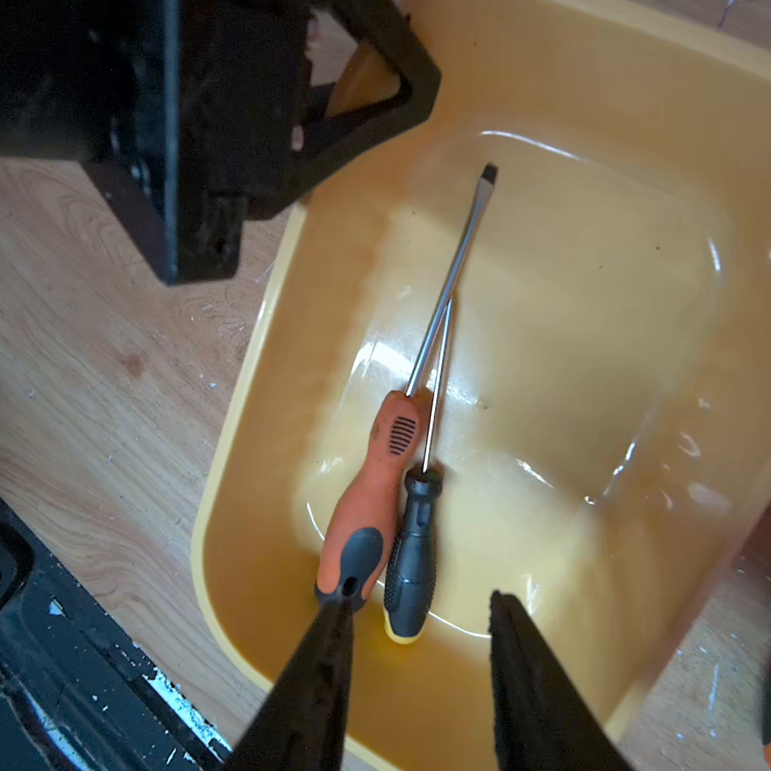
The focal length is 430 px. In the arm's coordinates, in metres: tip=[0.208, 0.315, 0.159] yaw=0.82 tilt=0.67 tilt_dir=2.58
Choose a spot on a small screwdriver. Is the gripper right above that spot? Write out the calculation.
Small screwdriver: at (414, 560)
Where the gripper would land: (459, 540)
Error right in the image ~ -0.019 m
Error up in the image ~ -0.006 m
Image right, in the arm's axes = (cos(yaw), sin(yaw)) = (cos(0.82), sin(0.82)) = (0.682, 0.731)
Image up, in the arm's axes = (-sin(yaw), cos(yaw)) = (-0.731, 0.682)
Move = error right * image right + error up * image up = -0.019 * (0.682, 0.731) + (-0.006) * (-0.731, 0.682) = (-0.009, -0.018) m
New position = tip + move = (0.208, 0.315) + (-0.009, -0.018) = (0.199, 0.297) m
Distance to move = sqrt((-0.009)**2 + (-0.018)**2) = 0.02012 m
Lined up (within 0.02 m)? 0.02012 >= 0.02, so no
